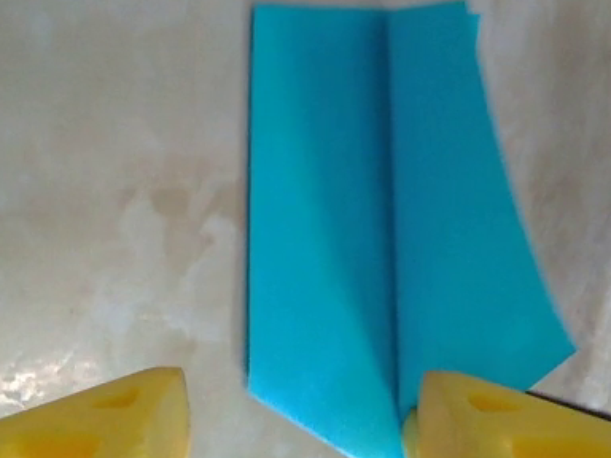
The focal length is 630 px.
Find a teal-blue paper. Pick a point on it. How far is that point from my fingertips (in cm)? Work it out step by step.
Where the fingertips would meet: pixel (303, 400), depth ≈ 9.4 cm
Teal-blue paper: pixel (395, 271), depth ≈ 20.4 cm
Ahead = object depth − fingertip depth = 20.4 − 9.4 = 11.0 cm
Right of the fingertips ≈ 3.1 cm
Down from the fingertips ≈ -0.2 cm
Total distance = √(ahead² + right² + down²) = √(11.0² + 3.1² + (-0.2)²) = 11.4 cm
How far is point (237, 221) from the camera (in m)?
0.151
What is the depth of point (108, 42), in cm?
11.7
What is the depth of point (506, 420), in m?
0.074
